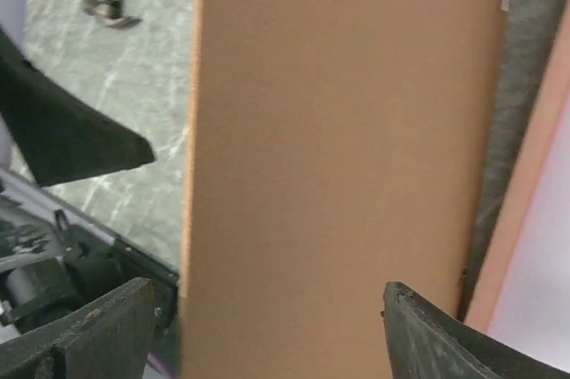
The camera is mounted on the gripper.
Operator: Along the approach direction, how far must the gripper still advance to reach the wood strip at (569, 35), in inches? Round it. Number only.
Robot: 9
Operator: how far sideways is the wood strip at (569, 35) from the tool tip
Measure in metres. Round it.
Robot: 0.19 right
